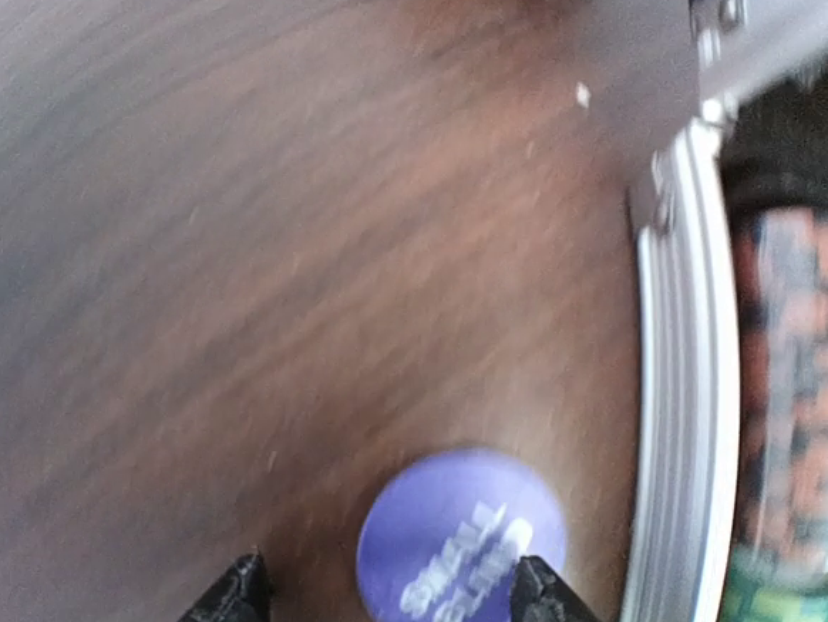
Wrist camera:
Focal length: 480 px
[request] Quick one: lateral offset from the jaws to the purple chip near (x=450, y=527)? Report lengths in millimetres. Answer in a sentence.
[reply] Taken left-right from the claw, the purple chip near (x=450, y=527) is located 13 mm right.
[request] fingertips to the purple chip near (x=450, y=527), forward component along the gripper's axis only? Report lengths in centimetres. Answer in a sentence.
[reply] Looking down the gripper's axis, the fingertips are behind the purple chip near (x=450, y=527) by 0.8 cm.
